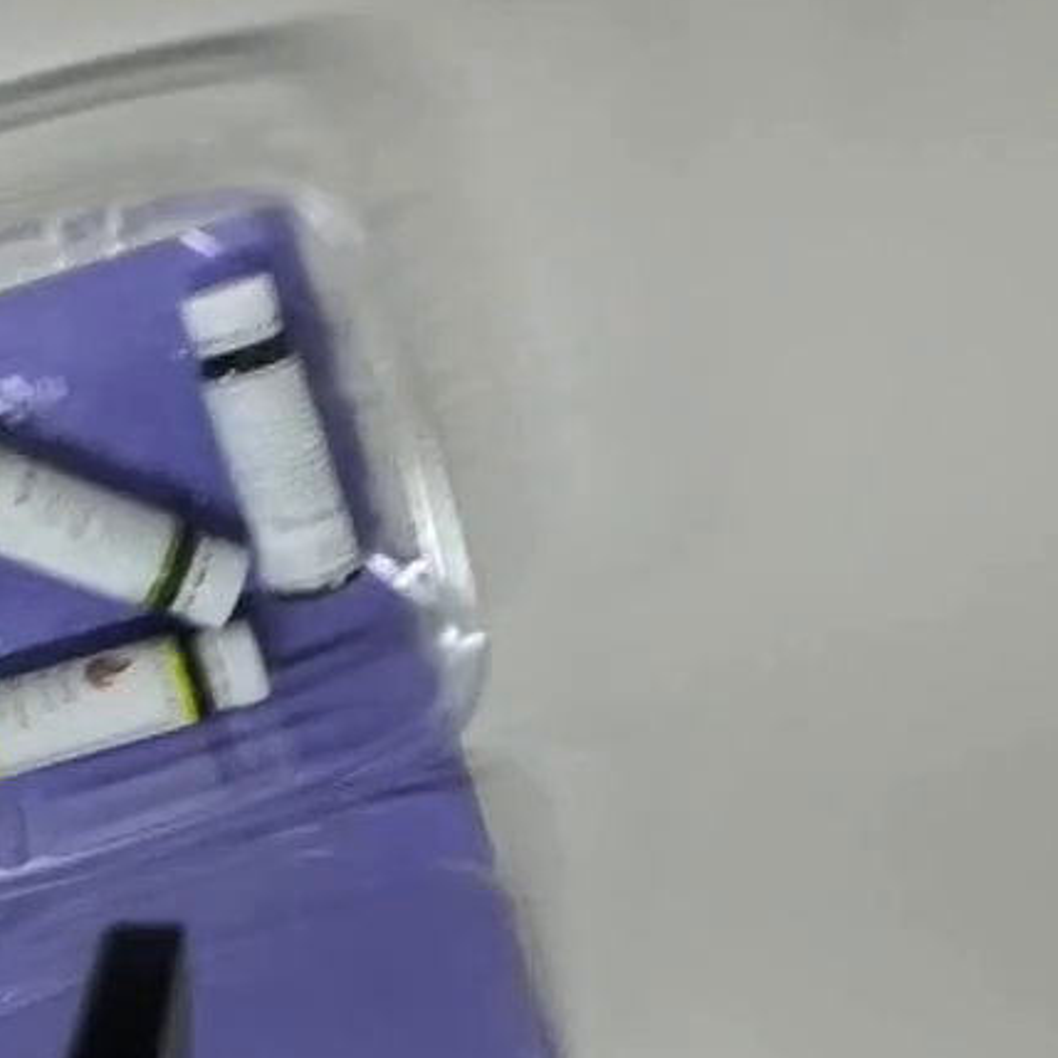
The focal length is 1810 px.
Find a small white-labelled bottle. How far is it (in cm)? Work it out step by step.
Pixel: (263, 411)
Edge pixels: (221, 282), (320, 591)
Apparent size = √((320 - 221)² + (591 - 282)²) = 324 px
Real size ≈ 7.8 cm
Distance = focal length × real size / apparent size = 1810 × 7.8 / 324 = 43.6 cm
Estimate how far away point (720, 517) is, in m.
0.497
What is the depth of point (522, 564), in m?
0.491
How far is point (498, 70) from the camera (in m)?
0.446
